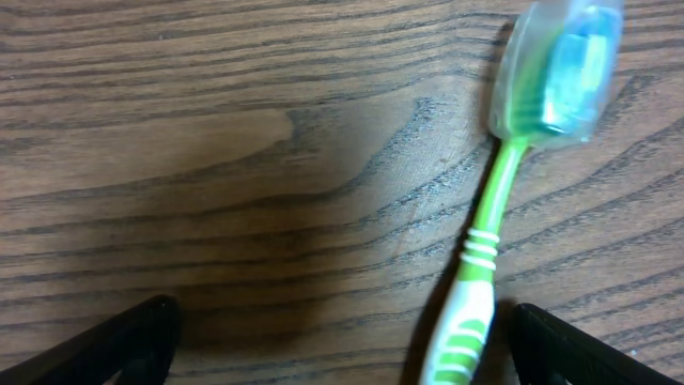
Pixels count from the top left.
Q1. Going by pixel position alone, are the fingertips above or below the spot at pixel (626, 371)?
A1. above

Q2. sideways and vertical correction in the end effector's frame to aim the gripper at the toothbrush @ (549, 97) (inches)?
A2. 2.1 right, then 2.2 up

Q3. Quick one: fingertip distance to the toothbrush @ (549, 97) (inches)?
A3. 3.1

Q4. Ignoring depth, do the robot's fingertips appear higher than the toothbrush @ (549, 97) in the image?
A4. no

